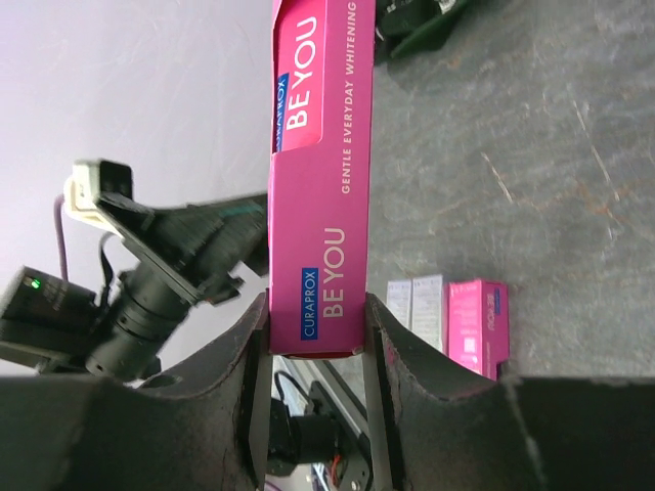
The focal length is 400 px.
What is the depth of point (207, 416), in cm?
5.9
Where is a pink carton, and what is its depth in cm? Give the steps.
Pixel: (321, 36)
Opposite edges: (270, 176), (368, 179)
Apparent size = √((368 − 270)² + (179 − 176)²) = 98 px
Physical size ≈ 3.1 cm
Distance = focal length × physical size ÷ apparent size = 400 × 3.1 ÷ 98 = 12.7 cm
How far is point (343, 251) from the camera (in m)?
0.125
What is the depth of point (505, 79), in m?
0.385
